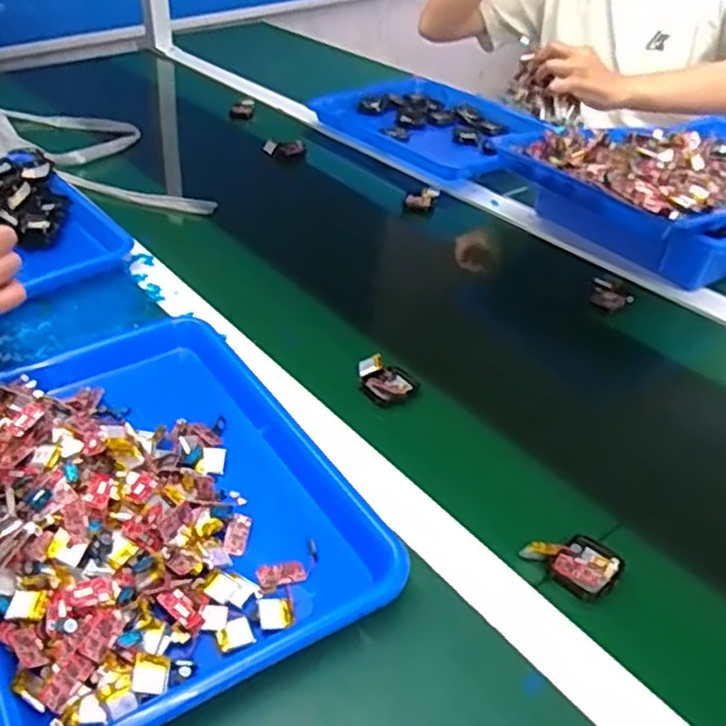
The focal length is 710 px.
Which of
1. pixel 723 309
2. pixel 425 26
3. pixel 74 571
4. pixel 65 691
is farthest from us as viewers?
pixel 425 26

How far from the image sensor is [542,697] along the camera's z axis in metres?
0.400

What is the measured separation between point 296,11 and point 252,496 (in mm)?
2082

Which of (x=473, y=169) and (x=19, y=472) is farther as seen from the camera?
(x=473, y=169)

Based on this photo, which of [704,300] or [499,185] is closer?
[704,300]

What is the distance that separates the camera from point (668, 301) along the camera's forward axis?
31.25 inches

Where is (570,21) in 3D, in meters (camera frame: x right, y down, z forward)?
(0.327, -0.548, 1.220)

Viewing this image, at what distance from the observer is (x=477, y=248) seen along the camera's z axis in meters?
1.426

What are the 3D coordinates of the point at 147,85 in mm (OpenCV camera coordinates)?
(-431, -549, 1392)

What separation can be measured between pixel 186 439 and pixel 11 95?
994mm

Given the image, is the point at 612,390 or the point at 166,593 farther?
the point at 612,390

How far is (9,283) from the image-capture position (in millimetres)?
523

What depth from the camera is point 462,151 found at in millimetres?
1005

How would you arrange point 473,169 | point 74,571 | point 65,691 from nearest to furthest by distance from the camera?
point 65,691 → point 74,571 → point 473,169

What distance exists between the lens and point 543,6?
1255mm

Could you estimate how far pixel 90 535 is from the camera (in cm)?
42.8

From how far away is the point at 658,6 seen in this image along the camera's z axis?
115.7cm

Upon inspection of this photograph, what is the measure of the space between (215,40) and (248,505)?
3.883ft

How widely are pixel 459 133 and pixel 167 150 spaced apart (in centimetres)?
67.2

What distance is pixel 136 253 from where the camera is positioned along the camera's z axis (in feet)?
2.425

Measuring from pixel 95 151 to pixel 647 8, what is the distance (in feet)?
2.813

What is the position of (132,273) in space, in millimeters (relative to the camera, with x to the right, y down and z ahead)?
(-243, -93, 723)

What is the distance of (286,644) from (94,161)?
0.778m
